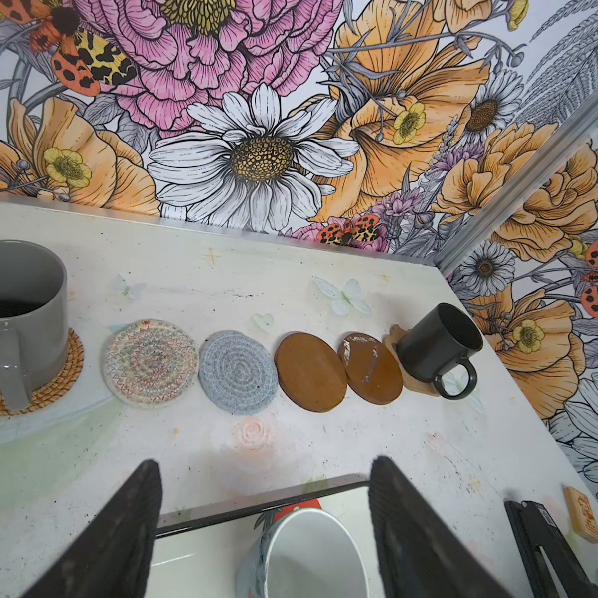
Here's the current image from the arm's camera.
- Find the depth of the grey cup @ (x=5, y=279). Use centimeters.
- 30.5 cm.
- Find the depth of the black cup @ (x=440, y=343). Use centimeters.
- 49.4 cm.
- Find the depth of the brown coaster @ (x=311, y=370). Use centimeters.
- 46.8 cm.
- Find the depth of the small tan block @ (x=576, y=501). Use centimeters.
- 50.2 cm.
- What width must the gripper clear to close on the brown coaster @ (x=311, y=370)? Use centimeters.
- 10.9 cm.
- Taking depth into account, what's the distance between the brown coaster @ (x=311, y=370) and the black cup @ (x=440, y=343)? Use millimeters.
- 198 mm.
